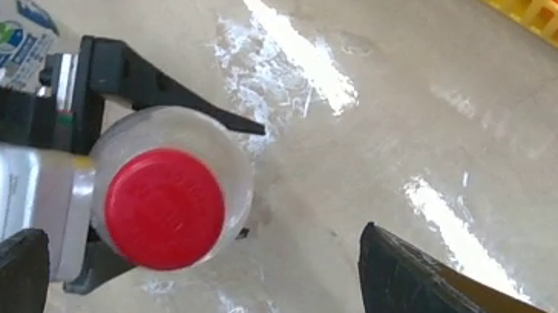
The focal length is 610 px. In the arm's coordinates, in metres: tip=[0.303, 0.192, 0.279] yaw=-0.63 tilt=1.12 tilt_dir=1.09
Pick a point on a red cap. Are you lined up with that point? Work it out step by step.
Red cap: pixel (166, 200)
Where the gripper would land, going straight down: (202, 240)
Error right in the image ≈ -0.007 m
Error up in the image ≈ 0.010 m
Image right, in the arm's axes = (cos(yaw), sin(yaw)) = (cos(-0.63), sin(-0.63)) = (0.808, -0.589)
Image up, in the arm's axes = (-sin(yaw), cos(yaw)) = (0.589, 0.808)
Move = error right * image right + error up * image up = -0.007 * (0.808, -0.589) + 0.010 * (0.589, 0.808) = (0.000, 0.012) m
New position = tip + move = (0.303, 0.192) + (0.000, 0.012) = (0.303, 0.204) m
Length of the move = sqrt(0.000^2 + 0.012^2) = 0.012 m
Lined up (within 0.02 m)? 0.012 < 0.02, so yes
